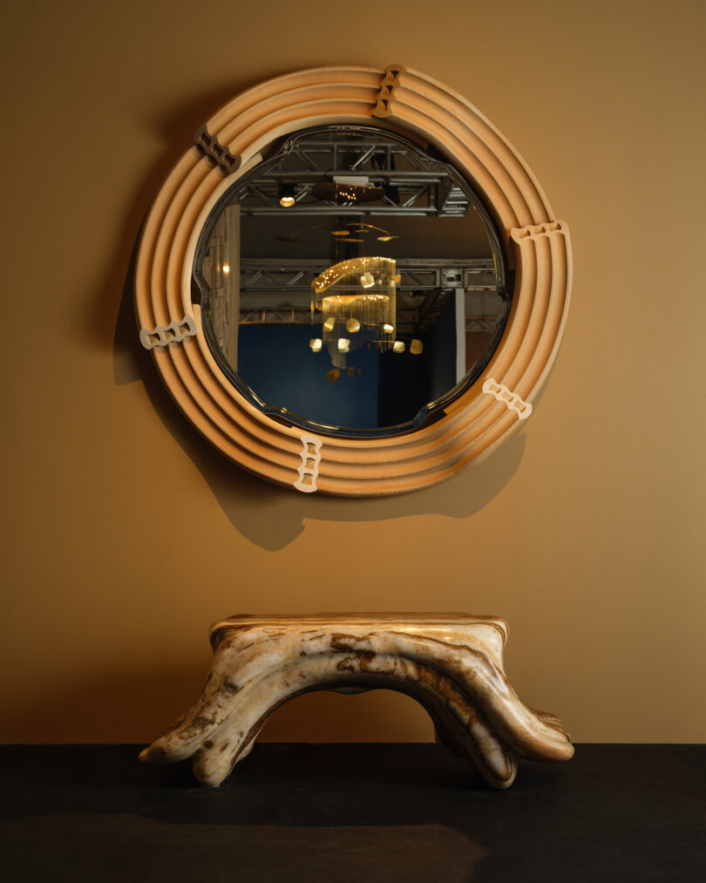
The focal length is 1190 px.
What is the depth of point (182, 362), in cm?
299.3
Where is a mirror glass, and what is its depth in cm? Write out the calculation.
Position in the image: (352, 281)
Endpoints: (220, 202), (485, 363)
Apparent size = √((485 - 220)² + (363 - 202)²) = 310 px
True size ≈ 79.1 cm
Depth = focal length · true size / apparent size = 1190 · 79.1 / 310 = 303.6 cm
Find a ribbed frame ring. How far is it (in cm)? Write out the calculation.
Position in the image: (512, 224)
Endpoints: (329, 69), (382, 492)
Apparent size = √((382 - 329)² + (492 - 69)²) = 426 px
True size ≈ 107.9 cm
Depth = focal length · true size / apparent size = 1190 · 107.9 / 426 = 301.4 cm
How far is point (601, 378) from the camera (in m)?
3.091
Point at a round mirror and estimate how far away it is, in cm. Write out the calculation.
Position in the image: (354, 283)
Endpoints: (206, 125), (498, 443)
Apparent size = √((498 - 206)² + (443 - 125)²) = 432 px
True size ≈ 109.9 cm
Depth = focal length · true size / apparent size = 1190 · 109.9 / 432 = 302.7 cm
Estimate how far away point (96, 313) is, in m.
3.072
